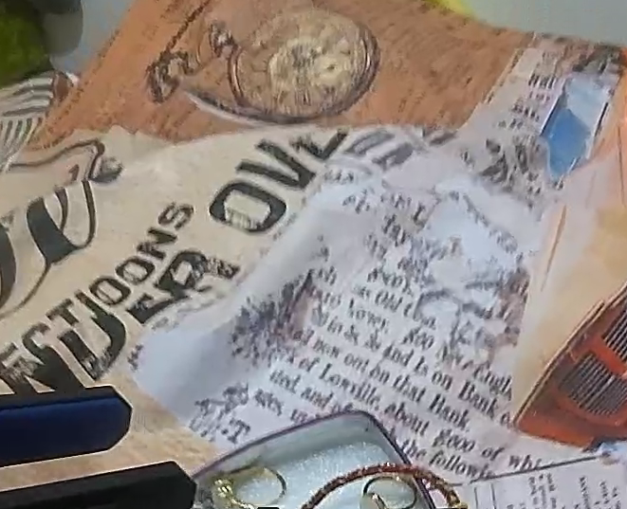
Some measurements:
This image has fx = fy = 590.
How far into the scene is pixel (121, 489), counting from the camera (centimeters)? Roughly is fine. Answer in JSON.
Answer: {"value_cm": 11}
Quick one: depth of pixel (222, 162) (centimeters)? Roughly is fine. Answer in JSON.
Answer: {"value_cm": 33}
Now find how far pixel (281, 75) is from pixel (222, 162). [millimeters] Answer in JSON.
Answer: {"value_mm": 213}
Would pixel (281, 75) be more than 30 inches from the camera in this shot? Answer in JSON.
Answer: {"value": false}
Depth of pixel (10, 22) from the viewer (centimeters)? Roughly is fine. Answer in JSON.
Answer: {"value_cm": 143}
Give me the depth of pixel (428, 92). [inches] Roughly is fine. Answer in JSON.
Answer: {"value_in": 19}
